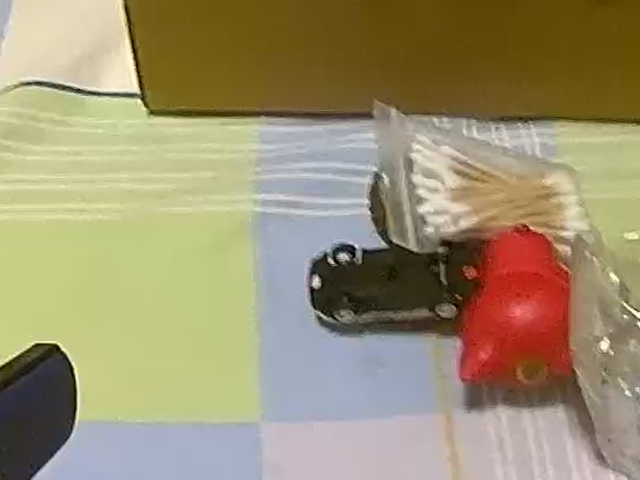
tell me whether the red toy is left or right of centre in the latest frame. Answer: right
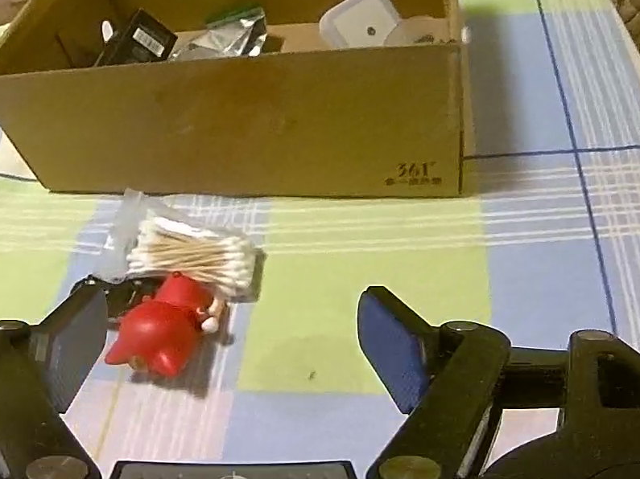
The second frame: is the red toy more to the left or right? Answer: left
